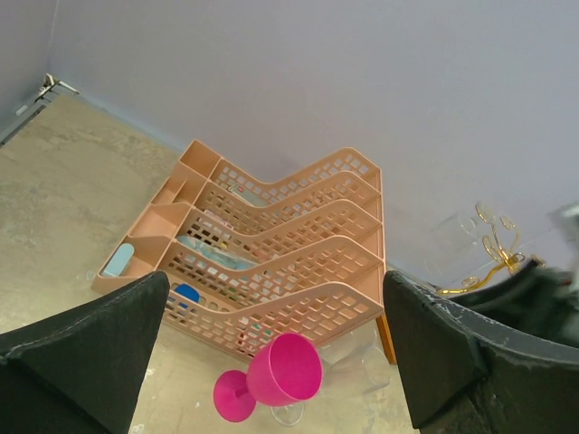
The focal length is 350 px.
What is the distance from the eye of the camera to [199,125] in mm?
758

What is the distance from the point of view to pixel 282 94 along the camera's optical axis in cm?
70.4

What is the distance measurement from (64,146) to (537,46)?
856 mm

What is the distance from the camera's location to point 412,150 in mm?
786

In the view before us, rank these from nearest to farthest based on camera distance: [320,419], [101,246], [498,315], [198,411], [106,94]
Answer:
[498,315] < [198,411] < [101,246] < [320,419] < [106,94]

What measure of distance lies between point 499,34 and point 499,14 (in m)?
0.034

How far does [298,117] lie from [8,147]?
0.508 metres

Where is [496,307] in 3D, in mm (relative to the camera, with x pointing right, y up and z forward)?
(152, -66, 262)

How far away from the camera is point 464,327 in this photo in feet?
0.280

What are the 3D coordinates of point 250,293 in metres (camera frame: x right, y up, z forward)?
(-0.074, -0.123, 0.591)

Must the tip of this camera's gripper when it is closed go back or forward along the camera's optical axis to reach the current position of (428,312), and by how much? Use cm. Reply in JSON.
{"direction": "back", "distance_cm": 4.8}

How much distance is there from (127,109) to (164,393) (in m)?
0.563

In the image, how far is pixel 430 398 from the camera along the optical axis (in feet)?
0.327

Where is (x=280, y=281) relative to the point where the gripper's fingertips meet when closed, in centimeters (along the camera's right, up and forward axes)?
(-1.4, -7.3, 41.1)

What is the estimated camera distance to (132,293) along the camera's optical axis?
115mm

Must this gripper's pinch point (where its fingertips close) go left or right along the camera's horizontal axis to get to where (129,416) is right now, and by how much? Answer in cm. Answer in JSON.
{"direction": "left", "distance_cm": 4.5}

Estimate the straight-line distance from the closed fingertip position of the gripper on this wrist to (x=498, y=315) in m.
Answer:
0.201

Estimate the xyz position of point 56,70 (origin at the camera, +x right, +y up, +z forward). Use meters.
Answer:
(-0.467, 0.293, 0.684)

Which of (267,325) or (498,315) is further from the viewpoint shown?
(267,325)

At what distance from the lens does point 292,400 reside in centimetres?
41.6

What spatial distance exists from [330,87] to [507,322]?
55.5 cm

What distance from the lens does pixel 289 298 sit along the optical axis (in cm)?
45.1

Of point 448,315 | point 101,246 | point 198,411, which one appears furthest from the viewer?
point 101,246

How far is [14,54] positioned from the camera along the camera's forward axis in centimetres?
55.2

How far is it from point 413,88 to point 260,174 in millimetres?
384
